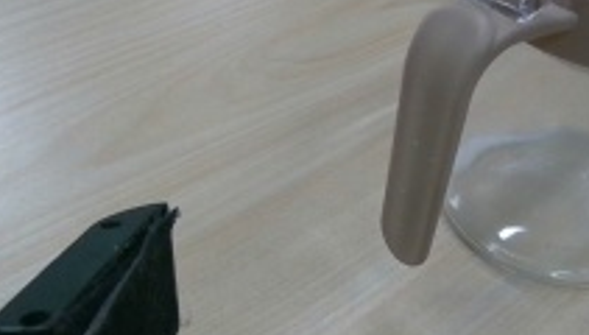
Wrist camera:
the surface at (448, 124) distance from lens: 12.8 cm
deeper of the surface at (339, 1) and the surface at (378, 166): the surface at (339, 1)
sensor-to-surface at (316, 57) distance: 27.3 cm
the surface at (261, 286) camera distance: 18.4 cm
